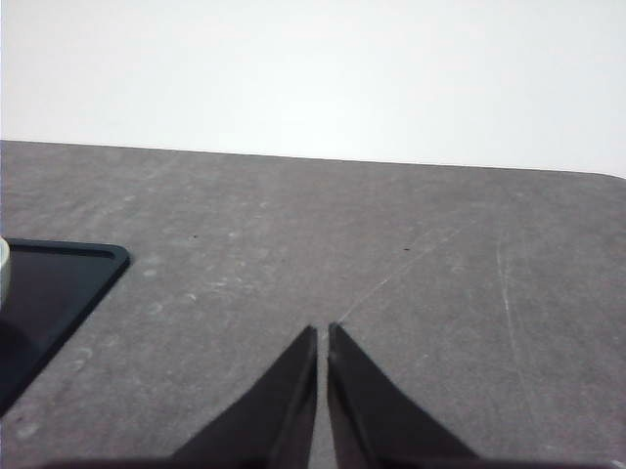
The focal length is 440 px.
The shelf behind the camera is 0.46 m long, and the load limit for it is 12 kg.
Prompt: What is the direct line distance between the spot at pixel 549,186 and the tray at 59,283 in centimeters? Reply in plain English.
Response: Straight line: 63.6 cm.

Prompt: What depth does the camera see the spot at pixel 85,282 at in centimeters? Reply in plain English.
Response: Close to 38.0 cm.

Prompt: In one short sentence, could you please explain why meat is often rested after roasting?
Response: Resting lets the juices settle back into the meat, so it stays moist when sliced.

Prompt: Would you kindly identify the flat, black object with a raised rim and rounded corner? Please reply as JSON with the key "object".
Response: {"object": "tray"}

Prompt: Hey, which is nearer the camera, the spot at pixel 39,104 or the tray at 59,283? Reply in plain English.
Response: Closer: the tray at 59,283

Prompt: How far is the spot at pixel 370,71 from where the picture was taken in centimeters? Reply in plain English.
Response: It's 66.1 cm away.

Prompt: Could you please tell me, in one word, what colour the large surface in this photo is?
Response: Grey

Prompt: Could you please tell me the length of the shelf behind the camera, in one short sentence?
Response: The shelf behind the camera is 0.46 m long.

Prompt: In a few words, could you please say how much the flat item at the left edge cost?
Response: Sorry, I can't tell its price.

